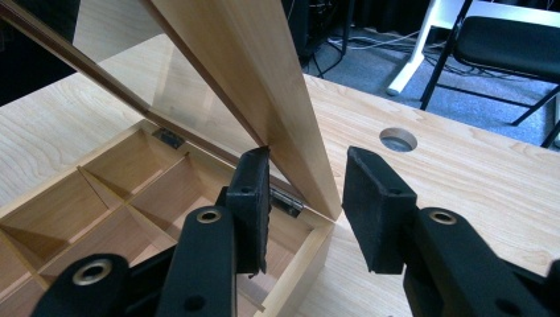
1. Give me the depth of the surface at x=423, y=281. In millimeters, please.
67 mm
2. Is the surface at x=458, y=48 further away from the camera than the surface at x=328, y=131? Yes or no?
yes
3. hey which is further back, the surface at x=322, y=211 or the surface at x=206, y=193
the surface at x=206, y=193
4. Please compute the straight-line distance between the surface at x=322, y=211 and the surface at x=328, y=131. In millimeters, please.
205 mm
5. What is the Euclidean distance between the surface at x=285, y=122 and the surface at x=458, y=48, in millimeters?
1129 mm
6. From where this photo was taken, how far away is the surface at x=285, y=122, in millimeters?
95 mm
7. In three-dimensional space, how far apart are the surface at x=206, y=193 and the surface at x=423, y=281, in millimeters?
262 mm
